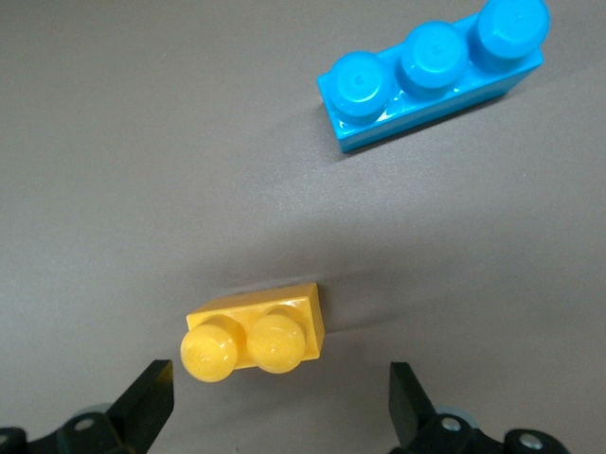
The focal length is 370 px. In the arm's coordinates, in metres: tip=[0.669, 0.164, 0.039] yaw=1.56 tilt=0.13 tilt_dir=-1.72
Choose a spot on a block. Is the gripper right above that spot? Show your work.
Block: pixel (254, 334)
Going straight down, the gripper lands at: (283, 369)
Offset right in the image ~ -0.011 m
Offset up in the image ~ 0.018 m
Image right, in the arm's axes = (cos(yaw), sin(yaw)) = (cos(1.56), sin(1.56)) = (0.011, 1.000)
Image up, in the arm's axes = (-sin(yaw), cos(yaw)) = (-1.000, 0.011)
Move = offset right * image right + offset up * image up = -0.011 * (0.011, 1.000) + 0.018 * (-1.000, 0.011) = (-0.018, -0.011) m
Target = tip + move = (0.669, 0.164) + (-0.018, -0.011) = (0.651, 0.153) m
Distance to move = sqrt((-0.018)**2 + (-0.011)**2) = 0.021 m
Lined up (within 0.02 m)? 0.021 >= 0.02, so no
